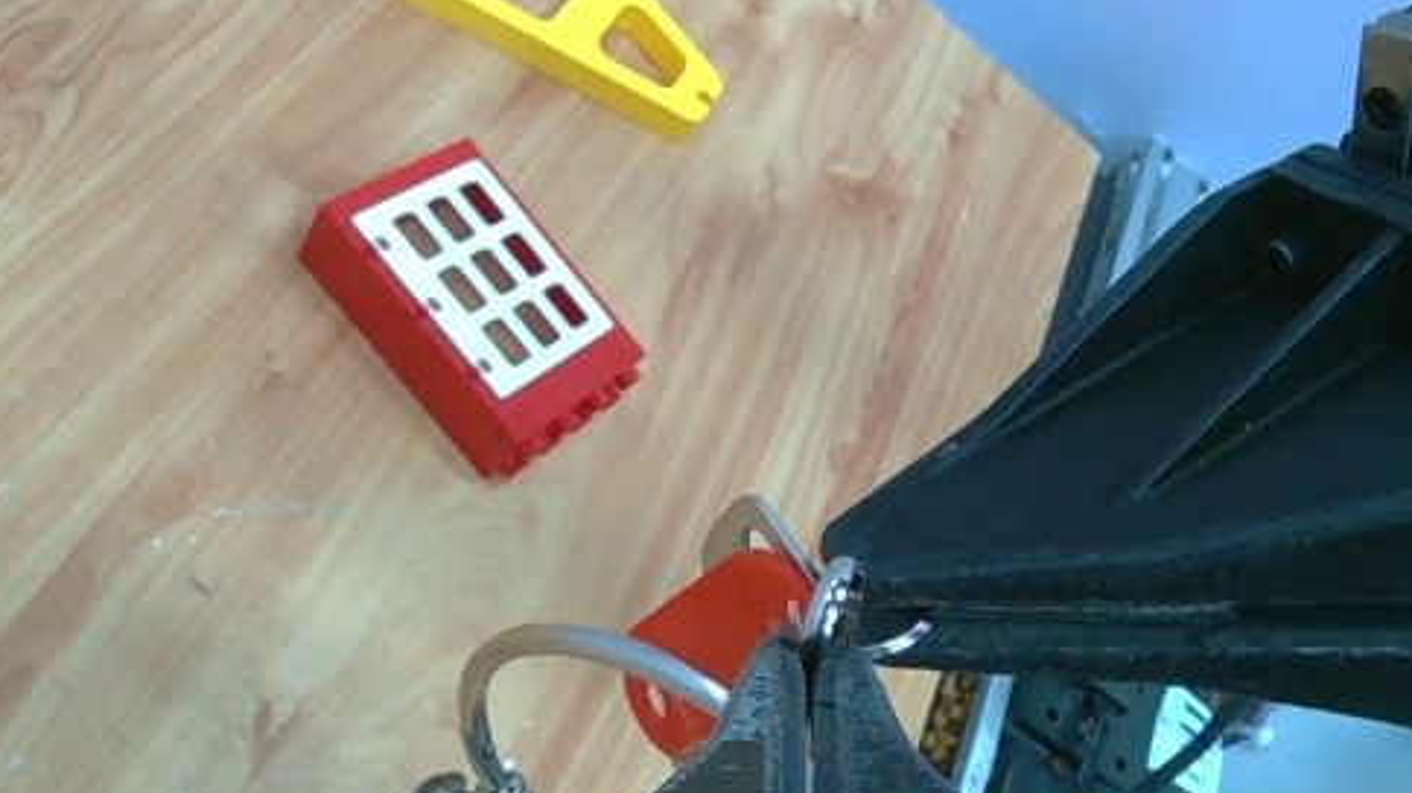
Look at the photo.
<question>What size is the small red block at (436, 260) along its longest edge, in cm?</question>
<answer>10.0</answer>
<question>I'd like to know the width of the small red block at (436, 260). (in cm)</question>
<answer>6.8</answer>
